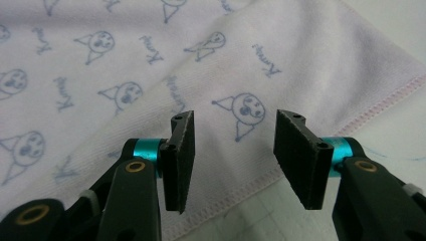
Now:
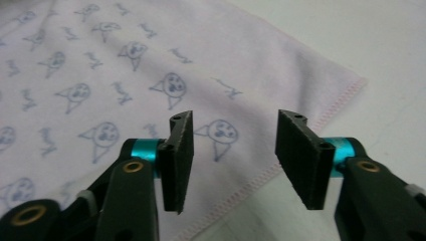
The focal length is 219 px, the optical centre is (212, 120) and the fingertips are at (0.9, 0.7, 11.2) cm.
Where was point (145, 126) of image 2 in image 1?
[174, 93]
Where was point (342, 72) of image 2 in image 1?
[407, 62]
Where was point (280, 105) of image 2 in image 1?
[323, 90]
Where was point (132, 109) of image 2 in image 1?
[161, 72]
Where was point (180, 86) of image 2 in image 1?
[218, 53]
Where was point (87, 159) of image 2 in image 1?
[107, 122]
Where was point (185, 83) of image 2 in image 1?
[224, 50]
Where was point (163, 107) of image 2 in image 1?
[197, 74]
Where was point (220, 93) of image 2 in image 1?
[257, 69]
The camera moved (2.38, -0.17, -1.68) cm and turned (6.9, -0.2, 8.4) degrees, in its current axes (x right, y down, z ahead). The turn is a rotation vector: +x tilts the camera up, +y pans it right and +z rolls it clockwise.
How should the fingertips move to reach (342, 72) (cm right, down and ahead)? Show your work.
In image 1: (407, 62)
Lens distortion: small
With the camera's turn undone = (407, 62) rotated by (-6.9, 0.2, -8.4) degrees = (394, 62)
Shift in x = 394 - 342 = 52 px
Pixels from centre = 394 - 212 = 182 px
Depth = (focal length * move right - pixels from centre * move ahead) / shift = (219 * 2.38 - 182 * (-1.68)) / 52 = (521.22 - (-305.76)) / 52 = 826.98 / 52 = 15.9 cm
Right of the camera = (x - centre x) * depth / focal length = (342 - 212) * 15.9 / 219 = 9.4 cm
Down from the camera = (y - centre y) * depth / focal length = (72 - 120) * 15.9 / 219 = -3.5 cm
From the fingertips = (right, down, depth) - fingertips = (9.4, -3.5, 15.9) - (0.9, 0.7, 11.2) = (8.5, -4.2, 4.7) cm
Between the fingers? no
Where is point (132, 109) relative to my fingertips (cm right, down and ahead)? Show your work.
In image 1: (161, 72)
Lens distortion: small
With the camera's turn undone = (161, 72) rotated by (-6.9, 0.2, -8.4) degrees = (158, 107)
Shift in x = 158 - 132 = 26 px
Pixels from centre = 158 - 212 = -54 px
Depth = (focal length * move right - pixels from centre * move ahead) / shift = (219 * 2.38 - (-54) * (-1.68)) / 26 = (521.22 - 90.72) / 26 = 430.5 / 26 = 16.6 cm
Right of the camera = (x - centre x) * depth / focal length = (132 - 212) * 16.6 / 219 = -6.1 cm
Down from the camera = (y - centre y) * depth / focal length = (109 - 120) * 16.6 / 219 = -0.8 cm
From the fingertips = (right, down, depth) - fingertips = (-6.1, -0.8, 16.6) - (0.9, 0.7, 11.2) = (-7.0, -1.5, 5.4) cm
Between the fingers? no
